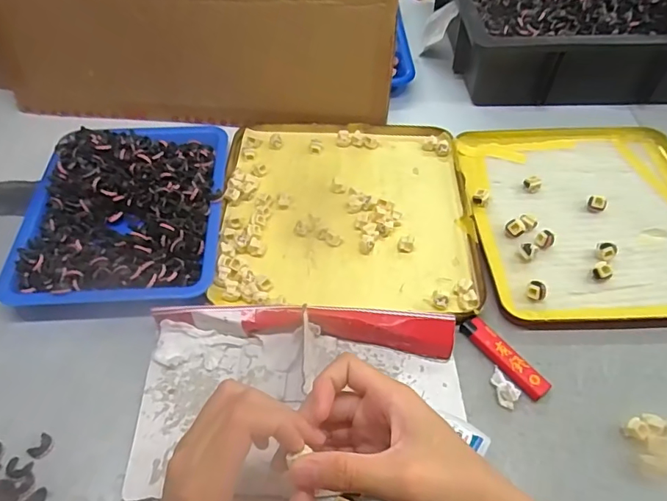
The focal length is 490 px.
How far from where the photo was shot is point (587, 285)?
434 millimetres

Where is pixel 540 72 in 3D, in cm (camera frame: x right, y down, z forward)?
(23.1, -19.8, 54.5)

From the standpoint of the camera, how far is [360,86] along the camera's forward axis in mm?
524

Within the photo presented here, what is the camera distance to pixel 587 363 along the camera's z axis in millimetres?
389

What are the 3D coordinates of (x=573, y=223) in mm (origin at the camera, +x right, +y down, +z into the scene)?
(235, -27, 477)

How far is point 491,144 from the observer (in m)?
0.538

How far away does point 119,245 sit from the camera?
1.422 feet

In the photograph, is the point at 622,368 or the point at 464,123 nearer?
the point at 622,368

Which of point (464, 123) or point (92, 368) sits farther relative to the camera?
point (464, 123)

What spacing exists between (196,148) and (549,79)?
400 mm

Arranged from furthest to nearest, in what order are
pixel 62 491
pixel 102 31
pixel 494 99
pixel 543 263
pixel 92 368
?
pixel 494 99
pixel 102 31
pixel 543 263
pixel 92 368
pixel 62 491

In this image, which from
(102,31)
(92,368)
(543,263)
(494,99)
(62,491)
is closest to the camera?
(62,491)

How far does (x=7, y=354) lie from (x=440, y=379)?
340 millimetres

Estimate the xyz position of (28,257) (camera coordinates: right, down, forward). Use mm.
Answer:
(-249, 5, 398)

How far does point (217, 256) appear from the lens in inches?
16.79

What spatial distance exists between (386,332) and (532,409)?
4.81 inches

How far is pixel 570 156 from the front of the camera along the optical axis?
52.3 cm

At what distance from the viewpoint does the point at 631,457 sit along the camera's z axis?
0.341 metres

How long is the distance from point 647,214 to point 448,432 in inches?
13.80

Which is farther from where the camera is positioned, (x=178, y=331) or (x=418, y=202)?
(x=418, y=202)

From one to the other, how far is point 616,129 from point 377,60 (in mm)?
285

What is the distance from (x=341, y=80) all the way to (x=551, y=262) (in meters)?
0.282

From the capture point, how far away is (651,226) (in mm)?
472
